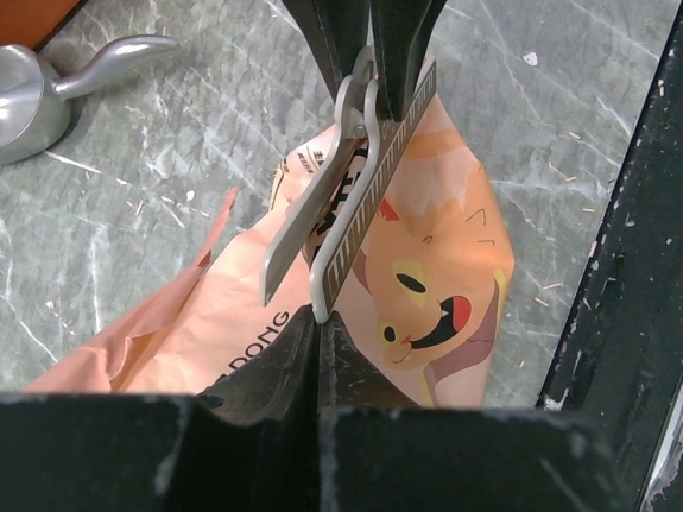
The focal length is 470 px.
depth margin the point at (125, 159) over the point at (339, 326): 21.6 cm
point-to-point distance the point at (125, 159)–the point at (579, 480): 36.4 cm
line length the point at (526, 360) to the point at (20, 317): 34.3 cm
